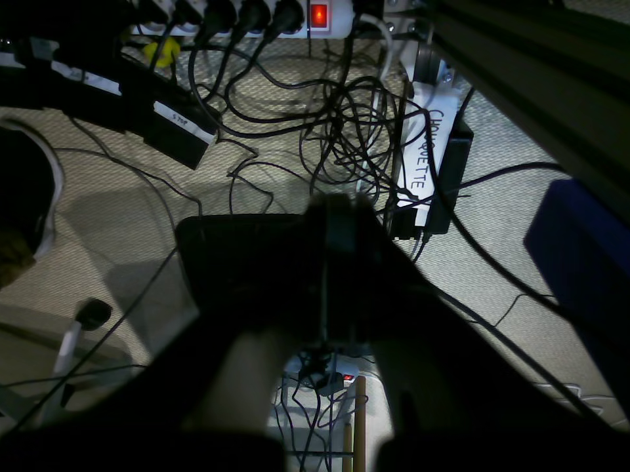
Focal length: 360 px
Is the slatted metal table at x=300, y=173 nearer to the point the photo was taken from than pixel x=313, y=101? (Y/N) No slatted metal table visible.
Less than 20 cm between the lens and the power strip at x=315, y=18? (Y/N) N.
